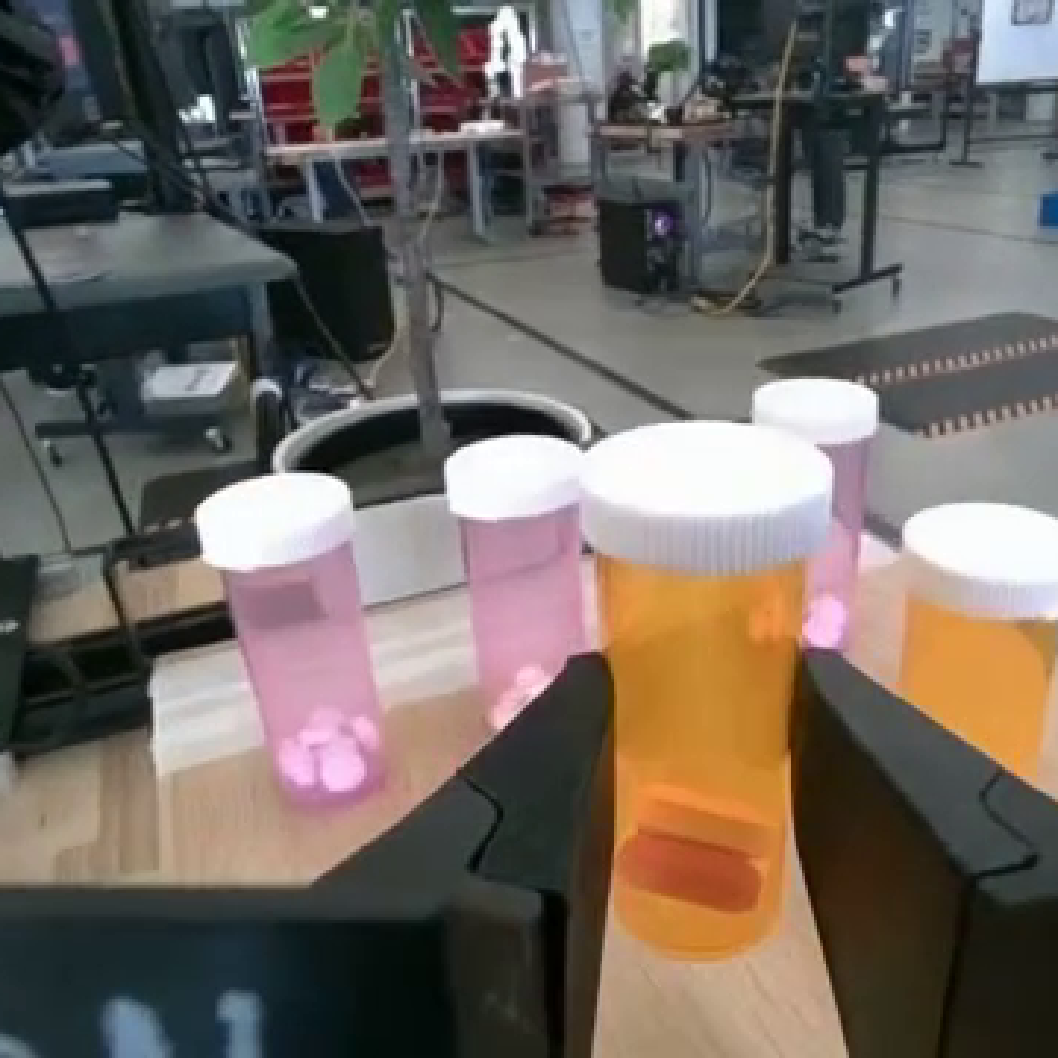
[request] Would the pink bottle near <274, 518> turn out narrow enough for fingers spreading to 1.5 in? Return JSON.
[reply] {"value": true}
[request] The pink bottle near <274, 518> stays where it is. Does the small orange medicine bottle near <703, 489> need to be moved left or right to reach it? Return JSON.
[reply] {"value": "left"}
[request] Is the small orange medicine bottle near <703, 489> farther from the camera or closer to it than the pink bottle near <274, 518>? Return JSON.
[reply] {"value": "closer"}
